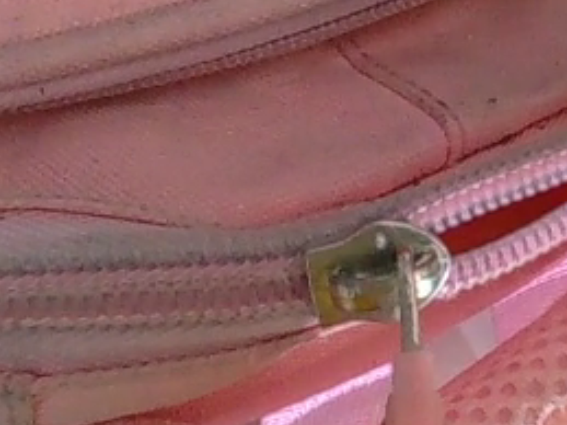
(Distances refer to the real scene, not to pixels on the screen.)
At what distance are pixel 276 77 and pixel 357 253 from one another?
0.108 feet

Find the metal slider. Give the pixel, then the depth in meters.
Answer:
[373,274], 0.103 meters

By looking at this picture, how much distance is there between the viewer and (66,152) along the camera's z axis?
121 mm

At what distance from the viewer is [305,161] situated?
119 mm

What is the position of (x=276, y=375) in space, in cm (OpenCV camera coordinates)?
(-0.1, 2.2, 11.8)

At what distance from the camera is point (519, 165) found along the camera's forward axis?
106 mm

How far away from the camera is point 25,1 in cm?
11.9

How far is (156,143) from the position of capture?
0.121 meters

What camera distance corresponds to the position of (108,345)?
11.1 centimetres

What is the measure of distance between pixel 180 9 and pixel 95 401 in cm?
5.2

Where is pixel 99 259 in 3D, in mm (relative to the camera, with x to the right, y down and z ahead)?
(-22, 6, 111)

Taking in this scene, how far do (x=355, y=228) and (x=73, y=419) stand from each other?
0.135 ft

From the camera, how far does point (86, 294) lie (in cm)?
11.1

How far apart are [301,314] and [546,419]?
0.108 feet

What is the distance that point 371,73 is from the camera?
0.124 metres
